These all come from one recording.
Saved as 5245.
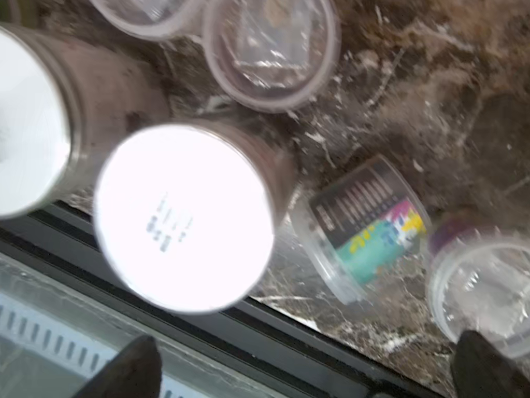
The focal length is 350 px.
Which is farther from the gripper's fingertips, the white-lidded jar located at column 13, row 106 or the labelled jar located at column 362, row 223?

The white-lidded jar

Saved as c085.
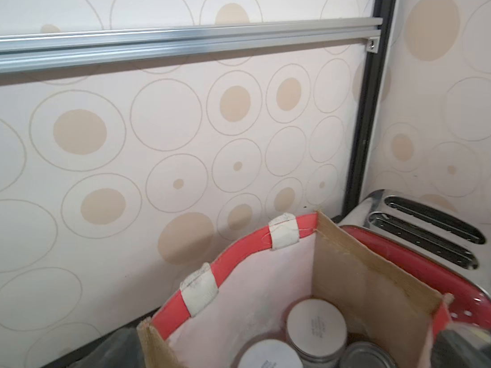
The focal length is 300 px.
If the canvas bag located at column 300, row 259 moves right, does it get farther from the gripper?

Yes

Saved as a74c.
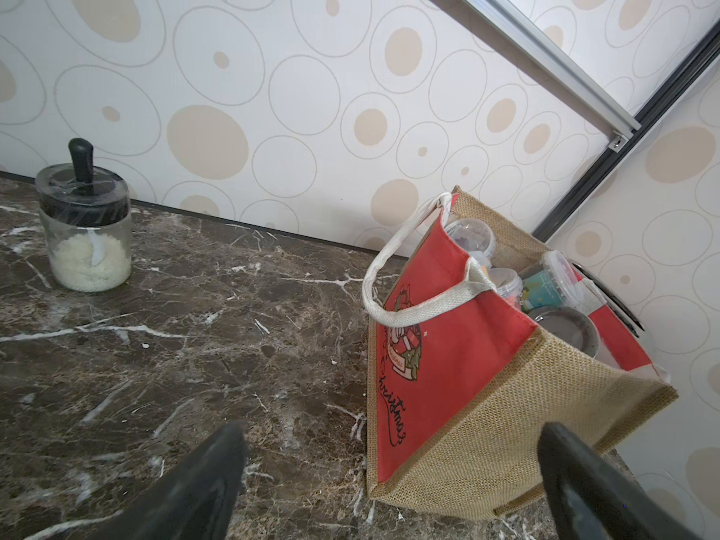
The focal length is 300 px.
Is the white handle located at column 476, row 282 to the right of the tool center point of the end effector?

Yes

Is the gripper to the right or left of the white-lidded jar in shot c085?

Left

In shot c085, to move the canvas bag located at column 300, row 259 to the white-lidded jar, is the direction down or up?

Down

